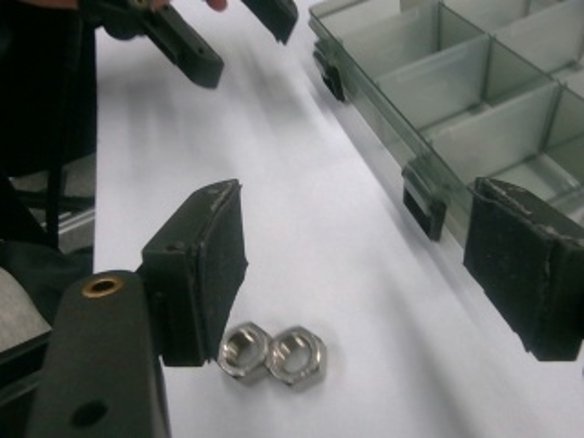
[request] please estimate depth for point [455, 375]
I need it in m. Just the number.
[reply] 0.14
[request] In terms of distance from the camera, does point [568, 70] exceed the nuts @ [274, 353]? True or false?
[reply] true
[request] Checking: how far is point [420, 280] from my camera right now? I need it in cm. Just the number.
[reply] 16
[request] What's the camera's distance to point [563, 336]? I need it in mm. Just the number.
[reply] 70
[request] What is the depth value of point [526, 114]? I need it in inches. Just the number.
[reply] 6
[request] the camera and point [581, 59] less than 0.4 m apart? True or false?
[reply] true
